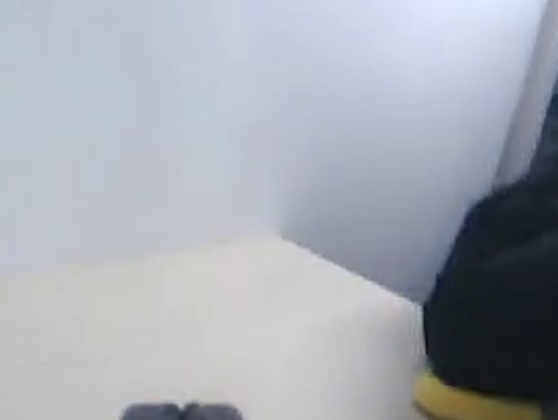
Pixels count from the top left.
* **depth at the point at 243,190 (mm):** 1105
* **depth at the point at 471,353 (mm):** 851
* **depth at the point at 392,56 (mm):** 1220
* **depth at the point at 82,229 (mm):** 933
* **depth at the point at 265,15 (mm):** 1012
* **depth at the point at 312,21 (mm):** 1076
